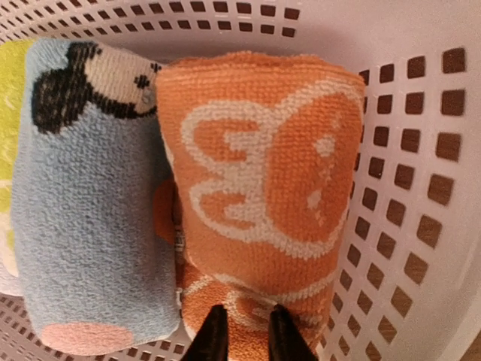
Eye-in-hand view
Which side should I shove the light blue terry towel seen at (95, 261) from, left or right, so it slides out of the frame across the more distant side edge? -> Left
If the light blue terry towel seen at (95, 261) were pushed to the left in the image, would it end up nearer the photo's centre? -> No
